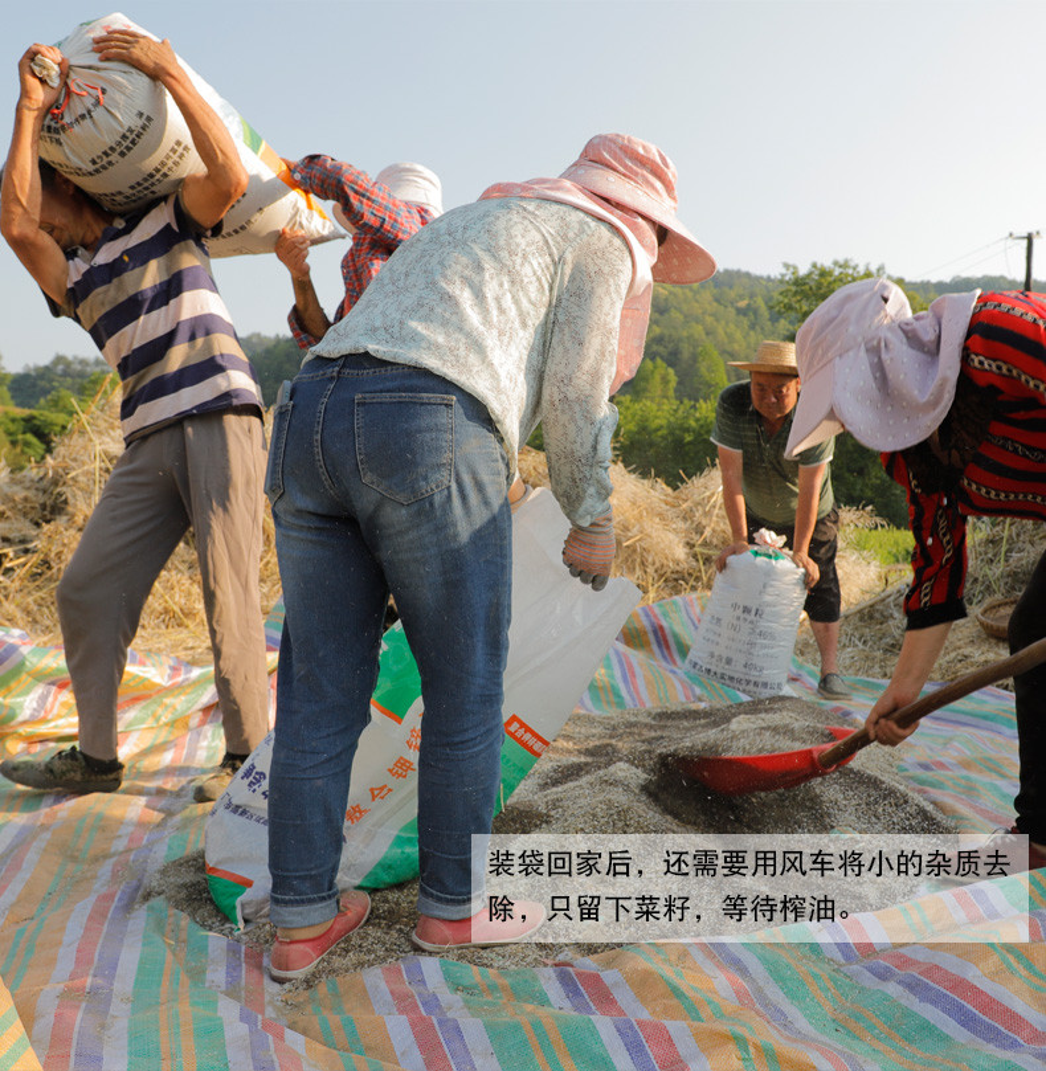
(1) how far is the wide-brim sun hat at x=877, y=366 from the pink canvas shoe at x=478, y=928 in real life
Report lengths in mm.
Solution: 1062
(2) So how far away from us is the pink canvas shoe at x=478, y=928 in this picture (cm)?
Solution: 191.7
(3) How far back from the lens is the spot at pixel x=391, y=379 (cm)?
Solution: 174.6
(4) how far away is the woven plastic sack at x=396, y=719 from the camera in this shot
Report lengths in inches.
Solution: 84.2
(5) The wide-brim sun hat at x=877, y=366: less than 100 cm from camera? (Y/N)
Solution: N
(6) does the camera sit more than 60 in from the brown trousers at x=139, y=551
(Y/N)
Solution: Y
